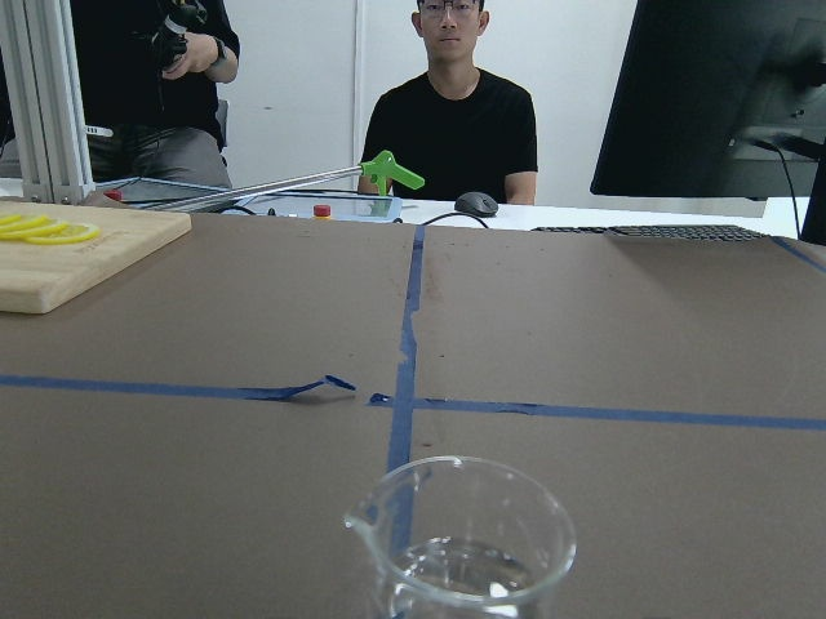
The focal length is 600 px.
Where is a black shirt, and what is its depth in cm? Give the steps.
Position in the image: (466, 142)
Edges: (367, 133), (536, 137)
Size in the image = sqrt((536 - 367)^2 + (137 - 133)^2) = 169 px
True size ≈ 46.9 cm
Distance from the camera = focal length * true size / size in the image = 600 * 46.9 / 169 = 166.5 cm
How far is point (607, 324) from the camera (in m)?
0.431
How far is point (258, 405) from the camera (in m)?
0.301
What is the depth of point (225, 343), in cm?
36.7
